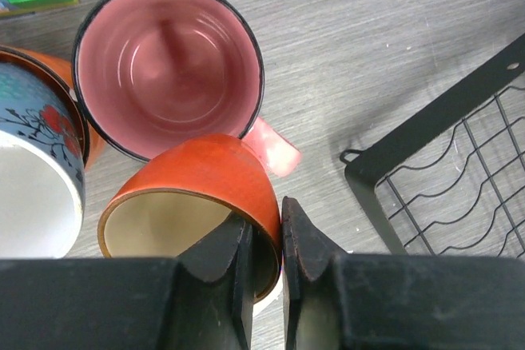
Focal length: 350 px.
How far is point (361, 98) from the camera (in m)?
0.309
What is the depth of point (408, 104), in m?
0.321
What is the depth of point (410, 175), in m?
0.317
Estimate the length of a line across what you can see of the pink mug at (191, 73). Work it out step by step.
Actual size ≈ 8.5 cm
Edge pixels: (73, 60), (263, 81)
Size in pixels = √((263 − 73)² + (81 − 60)²) = 191 px
